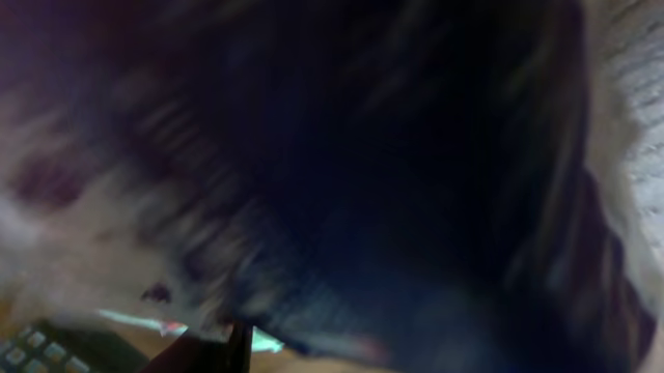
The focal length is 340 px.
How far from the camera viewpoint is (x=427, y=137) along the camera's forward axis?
82mm

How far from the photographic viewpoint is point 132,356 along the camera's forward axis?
18.51 inches

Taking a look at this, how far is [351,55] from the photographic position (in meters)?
0.08

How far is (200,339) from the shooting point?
0.205 feet

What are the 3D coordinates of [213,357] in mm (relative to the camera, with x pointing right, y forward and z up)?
(-21, 61, -31)

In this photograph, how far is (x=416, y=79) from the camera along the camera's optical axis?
76 millimetres

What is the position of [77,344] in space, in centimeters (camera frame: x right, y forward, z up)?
(-33.2, 44.0, -21.1)

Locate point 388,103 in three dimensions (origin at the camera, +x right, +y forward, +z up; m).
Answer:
(0.014, 0.080, 0.020)

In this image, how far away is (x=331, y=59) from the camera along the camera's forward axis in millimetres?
79

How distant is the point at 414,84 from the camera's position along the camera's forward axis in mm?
77

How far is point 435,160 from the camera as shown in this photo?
0.08 m

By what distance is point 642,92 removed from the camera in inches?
2.41
